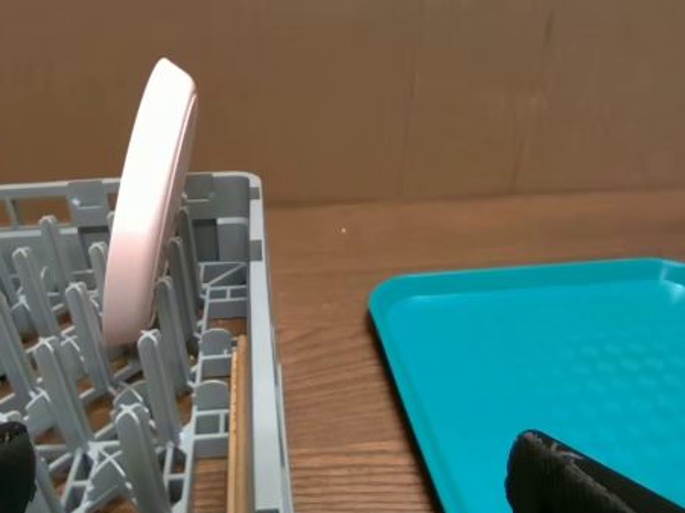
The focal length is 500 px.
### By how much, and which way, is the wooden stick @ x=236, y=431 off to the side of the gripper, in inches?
0.8 to the left

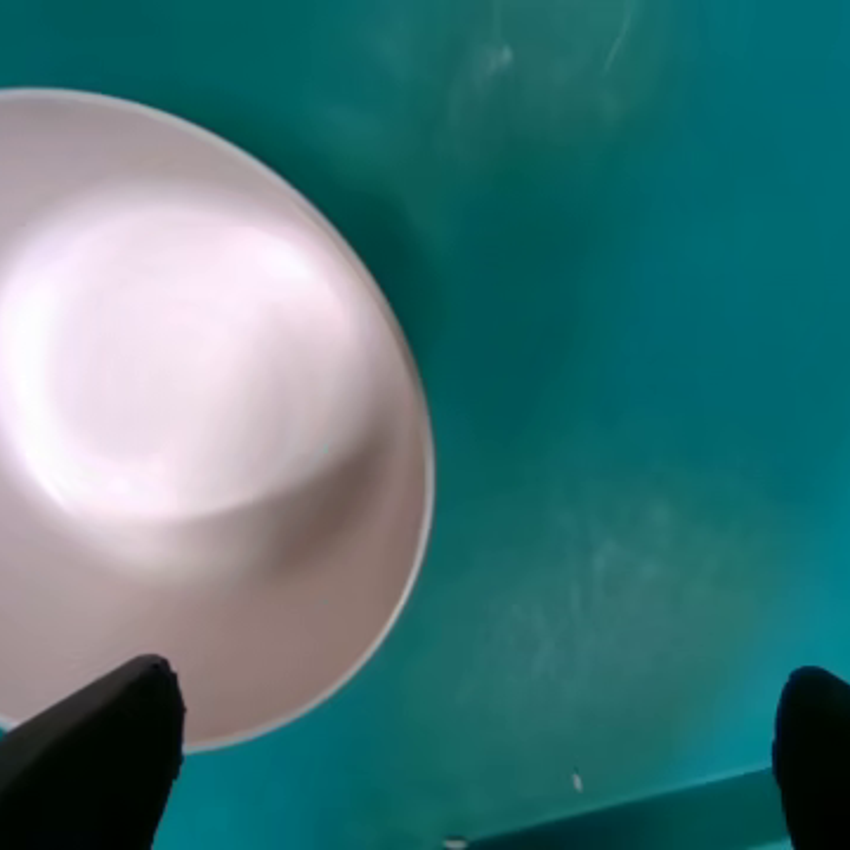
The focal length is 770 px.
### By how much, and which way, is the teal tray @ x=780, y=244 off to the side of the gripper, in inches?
2.5 to the right

